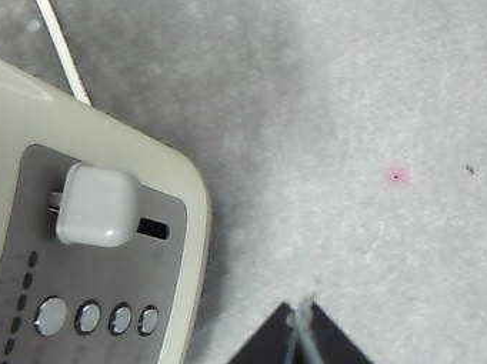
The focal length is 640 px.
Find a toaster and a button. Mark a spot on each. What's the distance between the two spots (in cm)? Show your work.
Toaster: at (27, 236), depth ≈ 22.2 cm
Button: at (52, 310), depth ≈ 23.4 cm
Offset in the image plane ≈ 2.8 cm
Depth offset = 23.4 - 22.2 = 1.2 cm
Total distance = √(offset in the image plane² + depth offset²) = √(2.8² + 1.2²) = 3.0 cm
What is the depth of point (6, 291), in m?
0.215
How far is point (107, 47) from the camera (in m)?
0.415
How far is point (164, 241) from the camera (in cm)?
29.9
